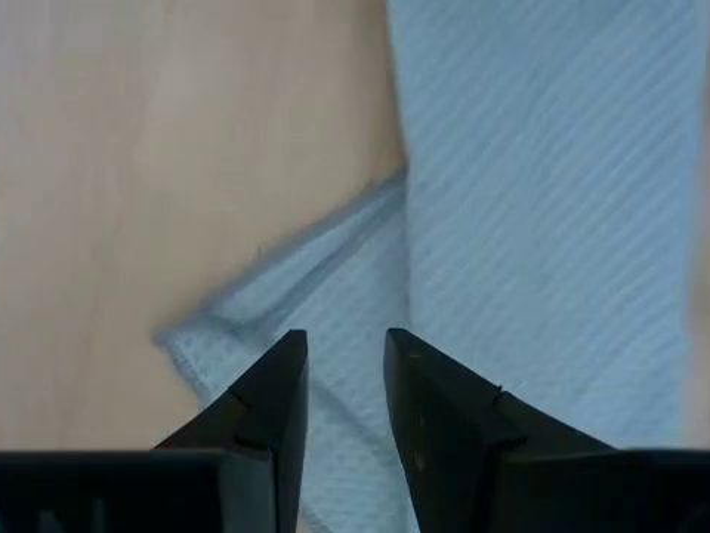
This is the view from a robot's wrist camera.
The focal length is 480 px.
Do you need to move left to be aligned with the towel near [514, 250]? (yes/no)
Answer: no
How far to go forward till I'm level with the towel near [514, 250], in cm?
Answer: ~9.2 centimetres
